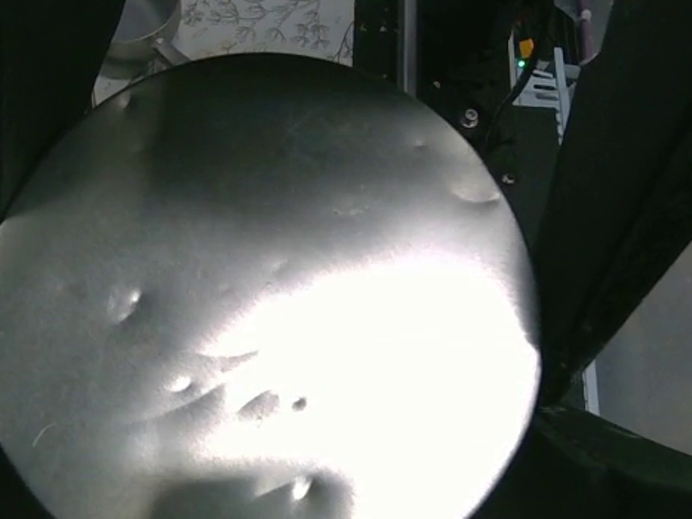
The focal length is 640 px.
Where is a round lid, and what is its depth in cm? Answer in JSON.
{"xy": [261, 353], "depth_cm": 8.6}
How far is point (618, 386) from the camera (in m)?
0.411
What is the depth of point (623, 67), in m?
0.083
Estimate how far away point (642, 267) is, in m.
0.078
